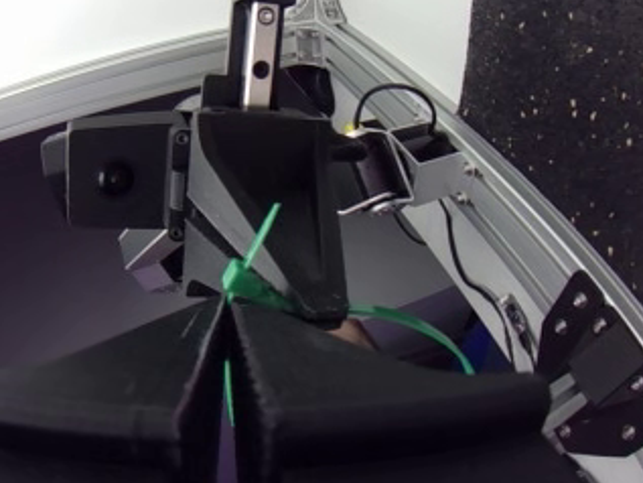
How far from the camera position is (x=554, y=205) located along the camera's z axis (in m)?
0.39

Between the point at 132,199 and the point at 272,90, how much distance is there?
7.6 cm

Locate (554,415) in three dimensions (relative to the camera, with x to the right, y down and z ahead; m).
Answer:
(0.177, 0.131, 0.294)

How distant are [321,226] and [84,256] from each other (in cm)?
155.2

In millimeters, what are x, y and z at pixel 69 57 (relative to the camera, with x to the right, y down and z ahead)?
(-400, -294, 619)

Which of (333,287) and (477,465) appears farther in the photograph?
(333,287)

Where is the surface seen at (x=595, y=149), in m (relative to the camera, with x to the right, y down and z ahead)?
(0.223, -0.064, 0.318)

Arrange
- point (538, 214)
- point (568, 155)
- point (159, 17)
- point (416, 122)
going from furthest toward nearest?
1. point (159, 17)
2. point (416, 122)
3. point (538, 214)
4. point (568, 155)

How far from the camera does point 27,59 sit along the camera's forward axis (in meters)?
0.59

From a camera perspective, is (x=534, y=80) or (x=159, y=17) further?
(x=159, y=17)

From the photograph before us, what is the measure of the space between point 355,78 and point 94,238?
1.22m

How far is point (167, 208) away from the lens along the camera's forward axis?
0.18 metres

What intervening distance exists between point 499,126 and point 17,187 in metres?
1.83

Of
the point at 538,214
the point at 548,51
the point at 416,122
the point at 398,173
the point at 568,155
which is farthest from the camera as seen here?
the point at 416,122

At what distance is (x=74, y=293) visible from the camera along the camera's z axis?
1.39 m

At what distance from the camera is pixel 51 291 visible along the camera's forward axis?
138.9 cm

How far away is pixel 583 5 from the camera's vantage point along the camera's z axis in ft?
0.89

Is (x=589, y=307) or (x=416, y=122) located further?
(x=416, y=122)

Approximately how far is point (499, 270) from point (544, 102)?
8.47 inches

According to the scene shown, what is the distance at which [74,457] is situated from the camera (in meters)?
0.04

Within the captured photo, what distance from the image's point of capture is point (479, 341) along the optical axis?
1.34 m

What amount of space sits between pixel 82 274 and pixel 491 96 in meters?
1.43

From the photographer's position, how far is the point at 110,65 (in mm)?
620
